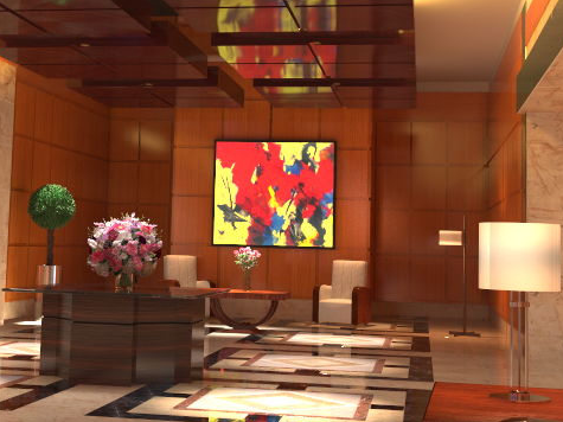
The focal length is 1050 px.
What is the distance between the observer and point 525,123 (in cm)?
1198

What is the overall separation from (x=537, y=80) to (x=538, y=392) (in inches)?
223

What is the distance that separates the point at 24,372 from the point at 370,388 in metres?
2.96

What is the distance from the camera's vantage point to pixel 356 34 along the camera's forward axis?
36.0ft

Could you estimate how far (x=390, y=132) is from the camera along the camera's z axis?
1900cm

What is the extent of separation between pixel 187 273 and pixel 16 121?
3.66m

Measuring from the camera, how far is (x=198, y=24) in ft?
33.2

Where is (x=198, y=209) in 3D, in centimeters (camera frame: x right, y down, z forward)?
(-136, -3, 1718)

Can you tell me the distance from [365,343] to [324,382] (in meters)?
4.02

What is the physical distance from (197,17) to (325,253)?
7672 mm

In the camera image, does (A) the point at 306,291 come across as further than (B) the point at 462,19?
Yes

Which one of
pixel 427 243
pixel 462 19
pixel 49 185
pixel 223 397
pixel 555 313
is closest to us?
pixel 223 397

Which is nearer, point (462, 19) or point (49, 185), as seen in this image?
point (462, 19)

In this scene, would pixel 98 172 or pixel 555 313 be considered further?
pixel 98 172

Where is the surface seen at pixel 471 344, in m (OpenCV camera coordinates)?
(2.37, 1.66, 13.49)

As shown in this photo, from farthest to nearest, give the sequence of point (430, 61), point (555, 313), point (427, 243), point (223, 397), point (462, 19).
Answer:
1. point (427, 243)
2. point (430, 61)
3. point (462, 19)
4. point (555, 313)
5. point (223, 397)

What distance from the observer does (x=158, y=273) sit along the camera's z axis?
63.9 ft

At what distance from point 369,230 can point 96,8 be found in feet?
26.9

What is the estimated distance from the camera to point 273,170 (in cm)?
1699

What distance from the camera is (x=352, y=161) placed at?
55.4 feet

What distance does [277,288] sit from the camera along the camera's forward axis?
16971 mm

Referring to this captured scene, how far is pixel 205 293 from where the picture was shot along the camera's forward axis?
8709 millimetres

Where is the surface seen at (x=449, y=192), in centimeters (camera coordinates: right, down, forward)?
(297, -34, 1884)
